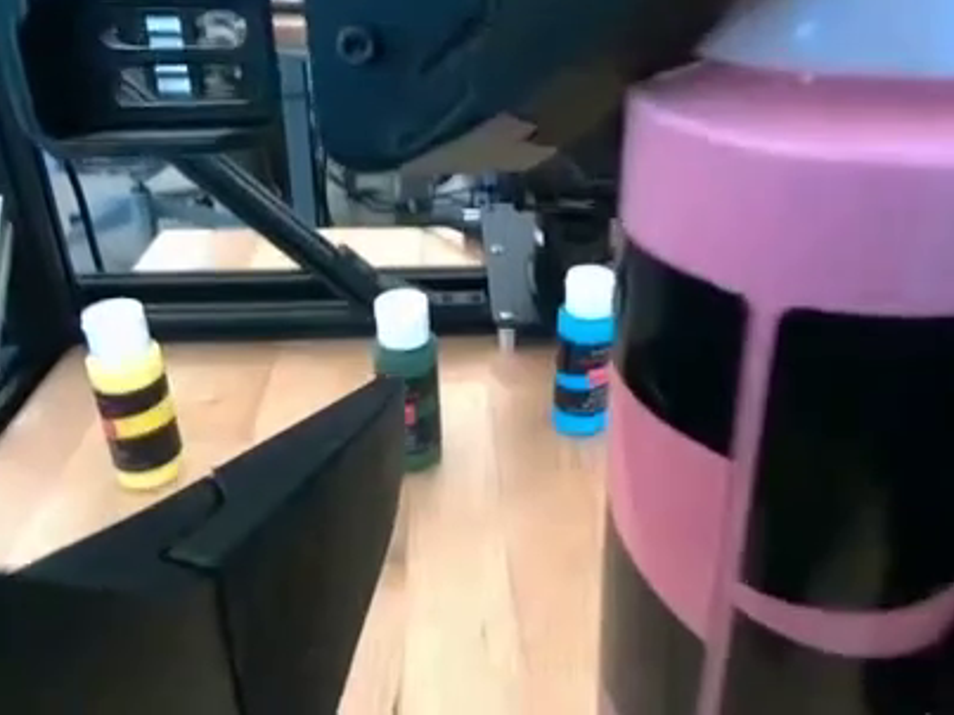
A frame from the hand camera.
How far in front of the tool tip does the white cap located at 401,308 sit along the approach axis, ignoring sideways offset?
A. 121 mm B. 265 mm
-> B. 265 mm
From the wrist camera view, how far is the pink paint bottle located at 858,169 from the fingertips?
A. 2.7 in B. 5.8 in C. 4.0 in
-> A. 2.7 in
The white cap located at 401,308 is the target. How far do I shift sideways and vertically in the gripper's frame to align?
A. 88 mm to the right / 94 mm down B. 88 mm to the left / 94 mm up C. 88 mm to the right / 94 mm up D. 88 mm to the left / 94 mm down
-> D. 88 mm to the left / 94 mm down
